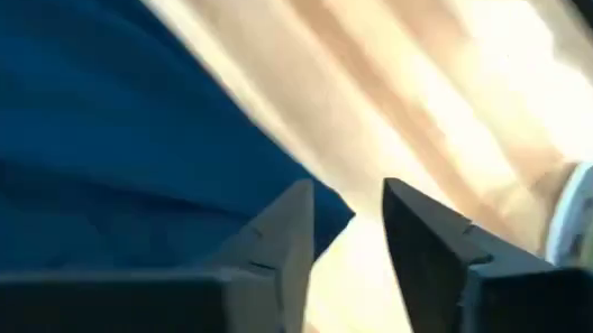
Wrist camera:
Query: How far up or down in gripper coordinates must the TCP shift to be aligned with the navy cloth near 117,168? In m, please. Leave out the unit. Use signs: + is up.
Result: -0.021
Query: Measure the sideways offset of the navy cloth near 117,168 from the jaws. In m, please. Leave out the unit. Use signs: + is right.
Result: -0.105
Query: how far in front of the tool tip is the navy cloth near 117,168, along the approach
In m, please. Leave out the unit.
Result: 0.060
